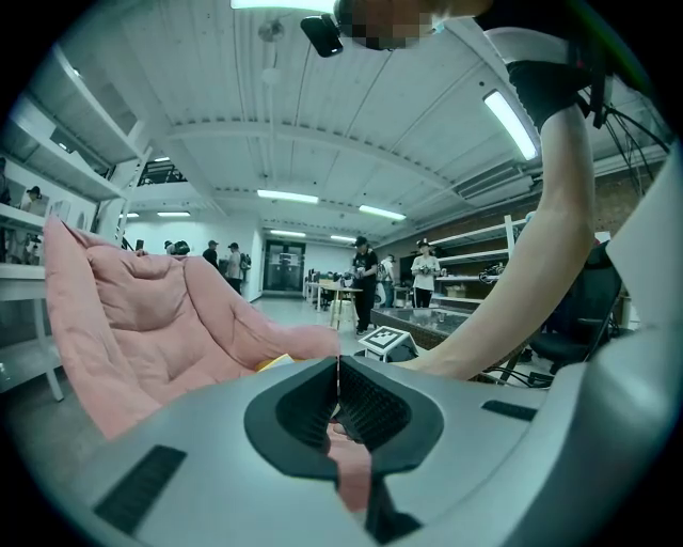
The point at (320, 328) — depth in feet?
2.0
How much distance separates the camera from the point at (229, 188) in feet?
10.4
Depth to the point at (431, 287), please. I need it in feet.
8.4
From the camera, how far is the point at (461, 166) in feet?
7.0
The point at (358, 156) is how far from the camera in feet?
7.8
Say the depth of the point at (250, 155). I need it in feet.
7.4
